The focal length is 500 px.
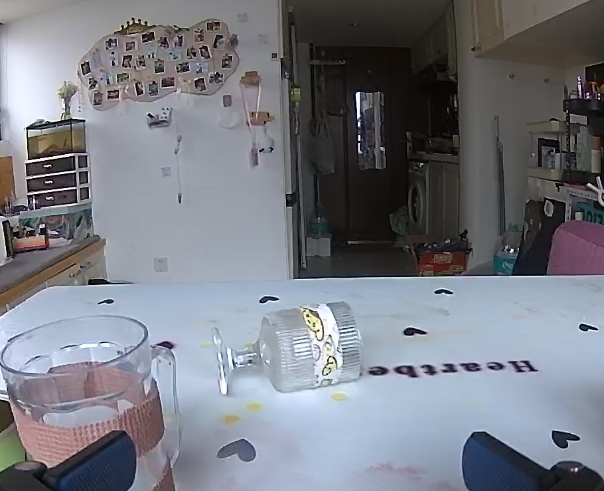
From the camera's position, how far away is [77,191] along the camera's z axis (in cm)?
261.9

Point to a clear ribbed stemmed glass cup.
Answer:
(300, 350)

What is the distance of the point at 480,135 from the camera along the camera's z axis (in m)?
2.60

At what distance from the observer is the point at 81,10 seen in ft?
8.31

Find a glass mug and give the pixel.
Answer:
[95, 406]

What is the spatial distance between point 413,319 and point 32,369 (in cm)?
49.7

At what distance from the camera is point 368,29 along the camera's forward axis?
153.97 inches

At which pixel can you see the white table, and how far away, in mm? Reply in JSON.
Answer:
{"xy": [366, 487], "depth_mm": 298}

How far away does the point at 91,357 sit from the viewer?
233 mm

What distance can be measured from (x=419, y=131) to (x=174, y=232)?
2909 millimetres

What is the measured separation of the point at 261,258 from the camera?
9.336 ft

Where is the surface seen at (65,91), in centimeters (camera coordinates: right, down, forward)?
(-138.6, -96.1, 262.0)

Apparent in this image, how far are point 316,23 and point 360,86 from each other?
1.10 meters

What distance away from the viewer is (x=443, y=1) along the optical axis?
9.809 feet

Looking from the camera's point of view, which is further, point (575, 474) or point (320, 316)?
point (320, 316)

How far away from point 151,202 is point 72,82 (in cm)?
91.2

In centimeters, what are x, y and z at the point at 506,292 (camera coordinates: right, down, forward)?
(31.6, 6.6, 72.0)

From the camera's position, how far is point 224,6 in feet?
8.37

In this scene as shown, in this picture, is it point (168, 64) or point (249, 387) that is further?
point (168, 64)
